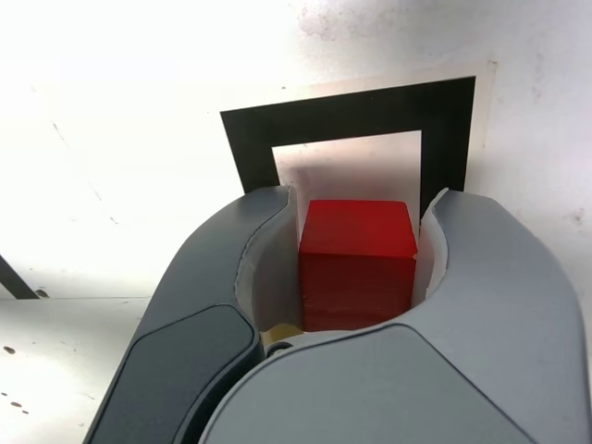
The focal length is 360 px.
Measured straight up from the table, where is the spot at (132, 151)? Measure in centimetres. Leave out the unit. 0.0
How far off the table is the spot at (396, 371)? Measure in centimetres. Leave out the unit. 10.8
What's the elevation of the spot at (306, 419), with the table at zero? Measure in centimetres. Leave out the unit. 11.6
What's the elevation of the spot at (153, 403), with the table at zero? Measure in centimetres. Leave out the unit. 11.4
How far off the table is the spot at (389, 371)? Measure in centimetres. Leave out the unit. 10.8
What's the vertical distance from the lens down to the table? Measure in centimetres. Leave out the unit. 14.0
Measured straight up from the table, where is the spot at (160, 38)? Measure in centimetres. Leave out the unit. 0.0
